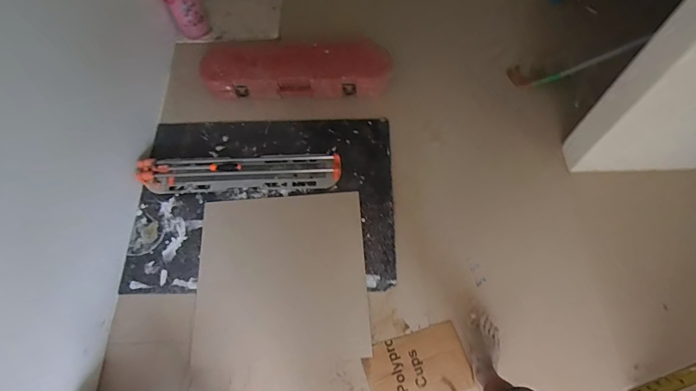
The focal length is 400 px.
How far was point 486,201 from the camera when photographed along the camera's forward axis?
1.672 m

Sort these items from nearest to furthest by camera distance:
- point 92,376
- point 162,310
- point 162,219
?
point 92,376 → point 162,310 → point 162,219

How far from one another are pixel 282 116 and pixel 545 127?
1.052 meters

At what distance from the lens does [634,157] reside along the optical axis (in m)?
1.350

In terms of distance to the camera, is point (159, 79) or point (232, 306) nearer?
point (232, 306)

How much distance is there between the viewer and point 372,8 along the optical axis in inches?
73.30

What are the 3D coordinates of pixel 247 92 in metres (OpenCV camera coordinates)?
(-0.412, -0.421, 1.644)

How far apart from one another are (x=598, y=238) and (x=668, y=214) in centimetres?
22.1

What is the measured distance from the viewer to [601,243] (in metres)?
1.467

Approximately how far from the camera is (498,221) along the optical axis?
65.31 inches

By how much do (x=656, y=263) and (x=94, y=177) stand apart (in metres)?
1.936

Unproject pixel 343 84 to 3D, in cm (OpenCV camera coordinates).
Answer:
(-1.7, -45.3, 164.2)

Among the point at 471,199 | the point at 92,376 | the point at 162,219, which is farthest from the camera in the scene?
the point at 471,199

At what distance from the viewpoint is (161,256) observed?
1455mm

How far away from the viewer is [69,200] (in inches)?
49.77

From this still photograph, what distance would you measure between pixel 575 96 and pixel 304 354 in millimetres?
1408

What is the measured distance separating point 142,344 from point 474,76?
1.625 meters

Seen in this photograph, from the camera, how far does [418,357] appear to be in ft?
4.227

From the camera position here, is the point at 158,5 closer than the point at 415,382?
No

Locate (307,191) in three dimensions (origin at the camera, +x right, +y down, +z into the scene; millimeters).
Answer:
(-154, -16, 1542)

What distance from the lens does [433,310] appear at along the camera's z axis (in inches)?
53.38

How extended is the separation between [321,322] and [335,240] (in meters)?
0.286

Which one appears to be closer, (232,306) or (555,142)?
(232,306)
